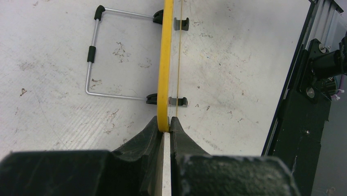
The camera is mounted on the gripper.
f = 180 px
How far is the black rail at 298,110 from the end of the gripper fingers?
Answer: That's about 42 cm.
